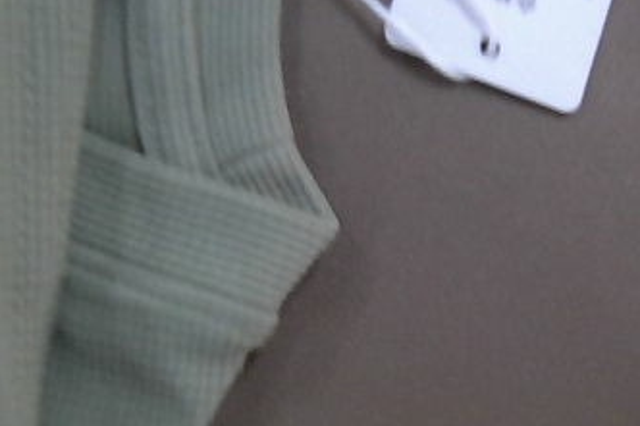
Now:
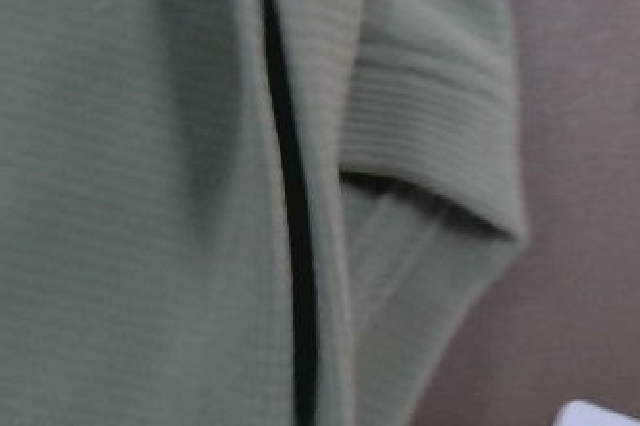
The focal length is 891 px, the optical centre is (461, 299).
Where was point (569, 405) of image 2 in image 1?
out of view
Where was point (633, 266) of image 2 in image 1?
out of view
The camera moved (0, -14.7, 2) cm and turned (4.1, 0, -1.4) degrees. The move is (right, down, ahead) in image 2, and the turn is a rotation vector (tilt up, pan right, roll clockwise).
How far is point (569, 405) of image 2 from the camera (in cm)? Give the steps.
In image 1: out of view, so can't triangulate
Depth by eye ≈ 16.0 cm
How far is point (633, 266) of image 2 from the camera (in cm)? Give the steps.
In image 1: out of view, so can't triangulate
Depth by eye ≈ 16.5 cm
